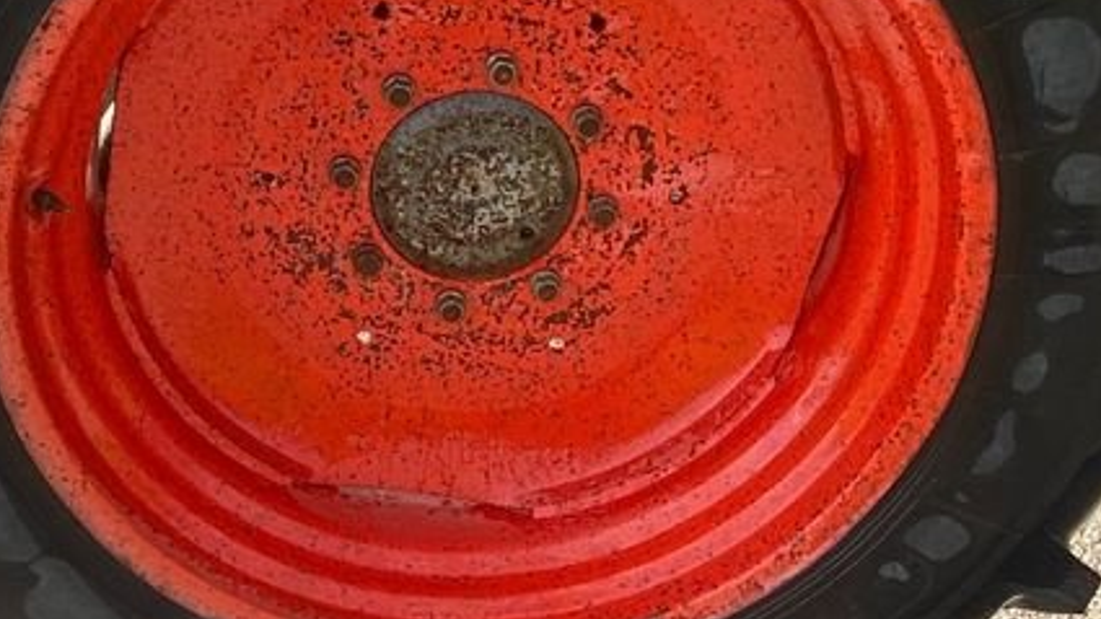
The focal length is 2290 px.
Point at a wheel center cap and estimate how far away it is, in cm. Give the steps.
Position in the image: (475, 185)
Endpoints: (371, 203), (576, 167)
Apparent span = √((576 − 371)² + (203 − 167)²) = 208 px
True span ≈ 21.2 cm
Distance = focal length × true span / apparent span = 2290 × 21.2 / 208 = 233.4 cm
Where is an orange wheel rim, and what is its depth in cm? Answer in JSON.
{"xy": [483, 231], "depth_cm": 235.7}
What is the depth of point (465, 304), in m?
2.406
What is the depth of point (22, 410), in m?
2.196
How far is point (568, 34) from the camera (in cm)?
230.8
